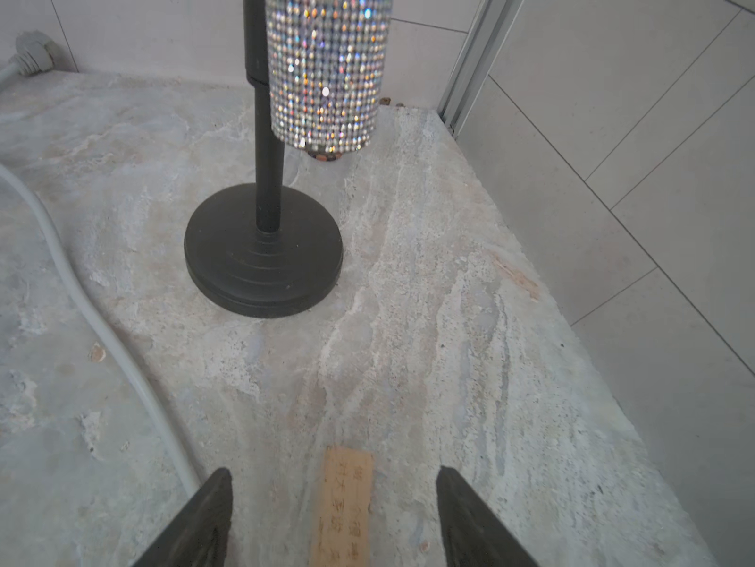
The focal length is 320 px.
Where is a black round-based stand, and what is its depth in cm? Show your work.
Pixel: (267, 274)
Opposite edges: (184, 250), (342, 250)
Span in the image = 342 − 184 = 158 px
Actual span ≈ 10.9 cm
Depth = focal length × actual span / span in the image = 320 × 10.9 / 158 = 22.1 cm
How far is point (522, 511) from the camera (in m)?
0.176
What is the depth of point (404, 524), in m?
0.162
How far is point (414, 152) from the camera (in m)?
0.356
